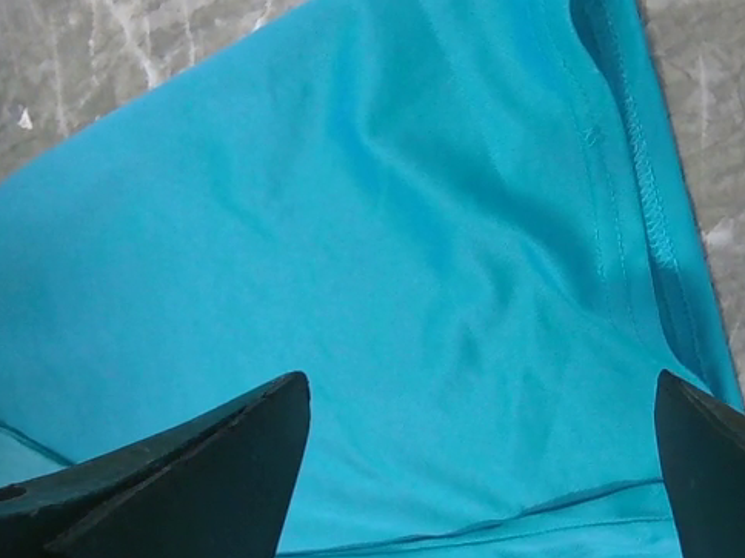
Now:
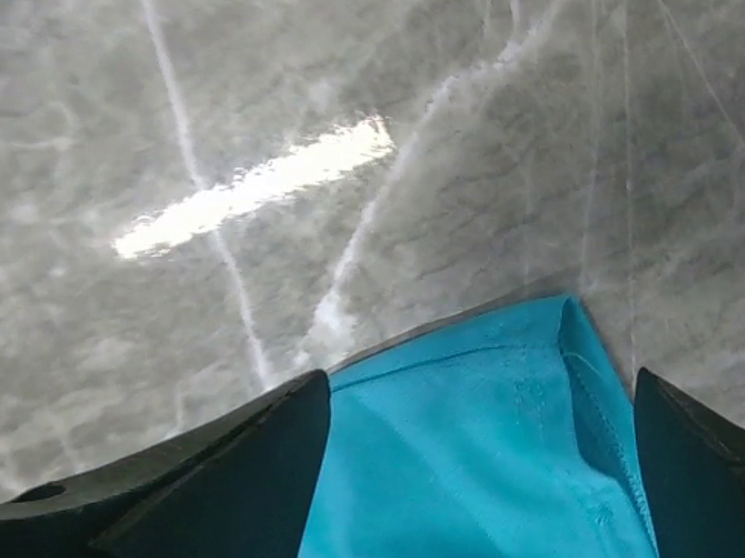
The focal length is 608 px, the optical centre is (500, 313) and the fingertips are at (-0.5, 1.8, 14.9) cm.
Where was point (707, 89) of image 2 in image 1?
out of view
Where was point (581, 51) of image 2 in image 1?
out of view
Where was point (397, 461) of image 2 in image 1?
[423, 51]
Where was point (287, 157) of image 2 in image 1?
out of view
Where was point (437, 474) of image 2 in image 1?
[456, 77]
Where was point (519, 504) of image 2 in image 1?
[521, 120]
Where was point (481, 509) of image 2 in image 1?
[487, 122]
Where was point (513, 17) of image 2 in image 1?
out of view
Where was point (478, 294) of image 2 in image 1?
out of view
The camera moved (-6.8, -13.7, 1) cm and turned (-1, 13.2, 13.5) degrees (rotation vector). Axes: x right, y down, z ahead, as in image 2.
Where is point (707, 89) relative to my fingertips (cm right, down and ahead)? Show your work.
Same point in image 1: out of view, so can't triangulate
Estimated depth ~ 16.0 cm
Right of the camera = (x - centre x) * depth / focal length = (707 - 500) * 16.0 / 608 = 5.4 cm
Down from the camera = (y - centre y) * depth / focal length = (89 - 313) * 16.0 / 608 = -5.9 cm
Offset = (right, down, depth) - fingertips = (5.4, -5.9, 16.0) - (-0.5, 1.8, 14.9) = (5.9, -7.7, 1.1) cm
Between the fingers? no
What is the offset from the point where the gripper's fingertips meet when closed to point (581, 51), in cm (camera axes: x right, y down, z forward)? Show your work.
Same point in image 1: out of view, so can't triangulate
Estimated depth ~ 15.8 cm
Right of the camera = (x - centre x) * depth / focal length = (581 - 500) * 15.8 / 608 = 2.1 cm
Down from the camera = (y - centre y) * depth / focal length = (51 - 313) * 15.8 / 608 = -6.8 cm
Offset = (right, down, depth) - fingertips = (2.1, -6.8, 15.8) - (-0.5, 1.8, 14.9) = (2.6, -8.6, 0.9) cm
Between the fingers? no
